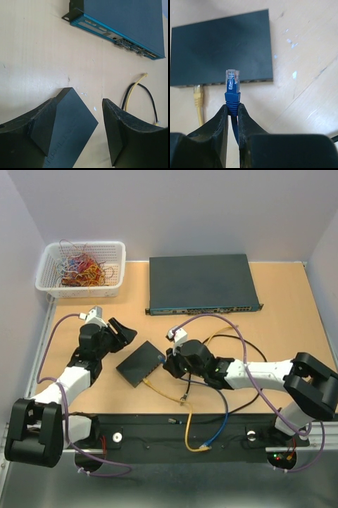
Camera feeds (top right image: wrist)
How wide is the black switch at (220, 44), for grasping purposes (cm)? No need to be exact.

The black switch at (220, 44) measures 10 cm across.

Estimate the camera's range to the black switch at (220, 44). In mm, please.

The black switch at (220, 44) has a depth from the camera of 212 mm.

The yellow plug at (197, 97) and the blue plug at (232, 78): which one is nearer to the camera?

In the depth comparison of the yellow plug at (197, 97) and the blue plug at (232, 78), the closer one is the blue plug.

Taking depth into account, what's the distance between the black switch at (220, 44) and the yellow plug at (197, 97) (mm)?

A straight line from the black switch at (220, 44) to the yellow plug at (197, 97) would be 88 mm long.

